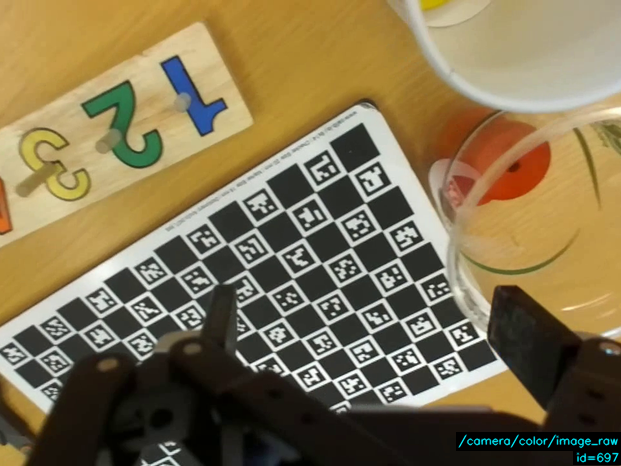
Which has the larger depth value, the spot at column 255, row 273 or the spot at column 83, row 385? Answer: the spot at column 255, row 273
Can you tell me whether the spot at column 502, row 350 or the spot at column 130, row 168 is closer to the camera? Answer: the spot at column 502, row 350
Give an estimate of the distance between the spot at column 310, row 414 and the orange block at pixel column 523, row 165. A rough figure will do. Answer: 0.20 m
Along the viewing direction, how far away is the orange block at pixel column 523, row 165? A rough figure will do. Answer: 0.24 m
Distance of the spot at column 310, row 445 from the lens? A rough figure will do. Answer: 0.08 m
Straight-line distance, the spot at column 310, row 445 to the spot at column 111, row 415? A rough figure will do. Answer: 0.04 m
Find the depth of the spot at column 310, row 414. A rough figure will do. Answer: 0.09 m
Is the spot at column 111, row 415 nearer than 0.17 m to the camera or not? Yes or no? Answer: yes
